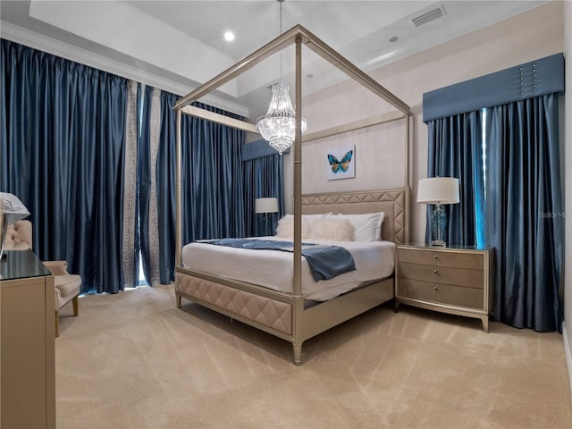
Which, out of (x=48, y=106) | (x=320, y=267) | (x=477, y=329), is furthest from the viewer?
(x=48, y=106)

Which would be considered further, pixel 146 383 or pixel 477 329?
pixel 477 329

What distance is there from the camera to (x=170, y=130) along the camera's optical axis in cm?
467

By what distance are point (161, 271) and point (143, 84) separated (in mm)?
2689

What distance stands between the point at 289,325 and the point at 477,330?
5.90 ft

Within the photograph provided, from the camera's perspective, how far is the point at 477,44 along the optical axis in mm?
3240

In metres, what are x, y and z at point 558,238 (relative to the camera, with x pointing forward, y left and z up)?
(2.64, -2.35, -0.20)

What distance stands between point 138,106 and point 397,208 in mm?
3789

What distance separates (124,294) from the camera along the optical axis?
3916 millimetres

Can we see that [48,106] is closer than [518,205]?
No

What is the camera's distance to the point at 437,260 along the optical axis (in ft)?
9.62

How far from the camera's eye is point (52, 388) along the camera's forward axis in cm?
98

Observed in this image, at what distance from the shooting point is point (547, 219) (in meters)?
2.70

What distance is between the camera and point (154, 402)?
1.67 meters

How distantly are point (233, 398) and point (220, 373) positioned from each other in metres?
0.30

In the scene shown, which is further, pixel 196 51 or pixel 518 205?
pixel 196 51

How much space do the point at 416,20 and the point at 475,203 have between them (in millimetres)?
2020

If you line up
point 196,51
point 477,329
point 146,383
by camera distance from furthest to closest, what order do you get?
point 196,51
point 477,329
point 146,383

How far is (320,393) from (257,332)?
3.42 ft

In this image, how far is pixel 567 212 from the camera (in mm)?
2379

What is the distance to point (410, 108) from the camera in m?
3.74

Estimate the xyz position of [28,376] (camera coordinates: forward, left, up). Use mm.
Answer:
(931, 784, -494)

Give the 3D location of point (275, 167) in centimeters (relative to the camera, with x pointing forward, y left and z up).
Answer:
(522, 18, 80)
